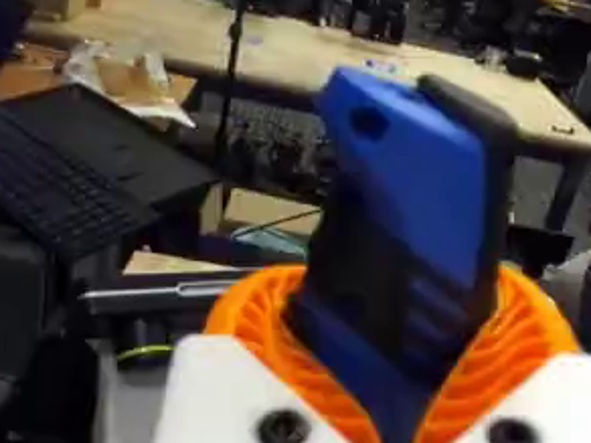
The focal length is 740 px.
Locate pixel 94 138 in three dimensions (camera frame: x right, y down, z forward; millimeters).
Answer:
(-296, -124, 1152)

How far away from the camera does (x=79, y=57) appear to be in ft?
4.920

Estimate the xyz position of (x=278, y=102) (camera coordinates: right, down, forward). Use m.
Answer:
(-0.036, -0.272, 1.709)

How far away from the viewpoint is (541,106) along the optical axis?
195.6 cm

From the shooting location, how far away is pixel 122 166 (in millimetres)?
1076

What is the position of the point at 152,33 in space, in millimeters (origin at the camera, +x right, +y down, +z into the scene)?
(-339, -454, 1850)

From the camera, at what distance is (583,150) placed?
1.713 metres

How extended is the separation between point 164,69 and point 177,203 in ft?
1.966

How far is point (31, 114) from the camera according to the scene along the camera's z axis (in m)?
1.192

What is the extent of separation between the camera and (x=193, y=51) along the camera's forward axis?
70.61 inches

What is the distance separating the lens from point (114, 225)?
93.0 cm

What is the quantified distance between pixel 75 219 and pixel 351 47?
142.0 cm

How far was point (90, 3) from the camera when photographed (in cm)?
197.1

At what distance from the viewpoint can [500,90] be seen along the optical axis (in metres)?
2.024

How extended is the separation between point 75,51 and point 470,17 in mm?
3137

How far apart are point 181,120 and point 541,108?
3.364 feet
